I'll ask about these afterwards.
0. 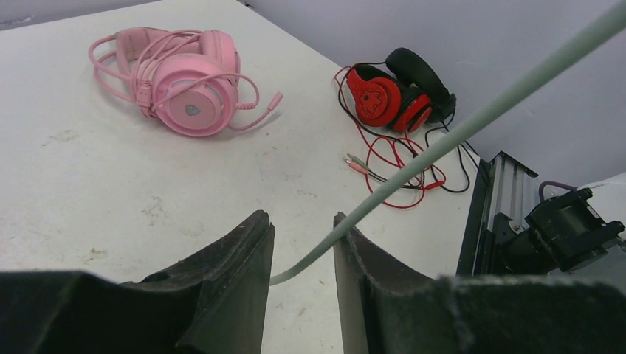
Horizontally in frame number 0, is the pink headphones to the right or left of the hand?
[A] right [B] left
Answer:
[B]
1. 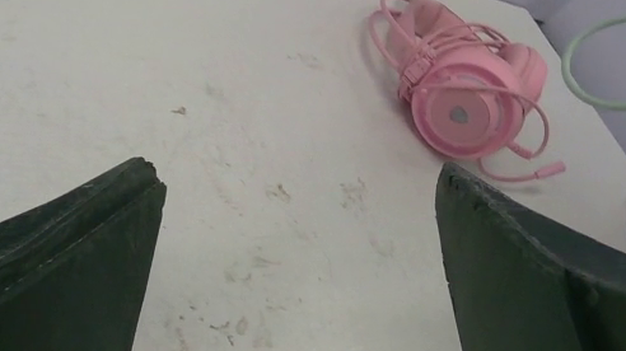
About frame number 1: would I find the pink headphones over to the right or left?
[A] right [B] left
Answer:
[A]
